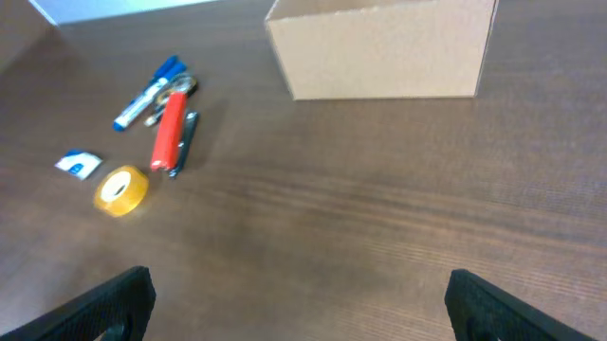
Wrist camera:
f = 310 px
Query: Which side, left or right, should the arm veer to deliberately nudge the yellow tape roll at (x=123, y=188)?
Result: Left
Query: If this photo were flipped upside down, would the yellow tape roll at (x=123, y=188) appear above the blue pen at (x=137, y=105)?
Result: Yes
